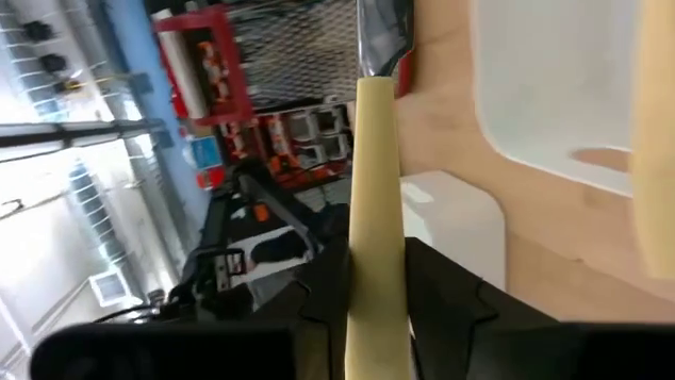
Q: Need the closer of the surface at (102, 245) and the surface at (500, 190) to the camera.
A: the surface at (500, 190)
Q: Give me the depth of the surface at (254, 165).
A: 69.5 centimetres
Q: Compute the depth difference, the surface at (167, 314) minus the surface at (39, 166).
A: -279.7 centimetres
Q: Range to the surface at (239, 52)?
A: 33.9 centimetres
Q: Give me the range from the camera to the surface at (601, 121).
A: 17.1 centimetres
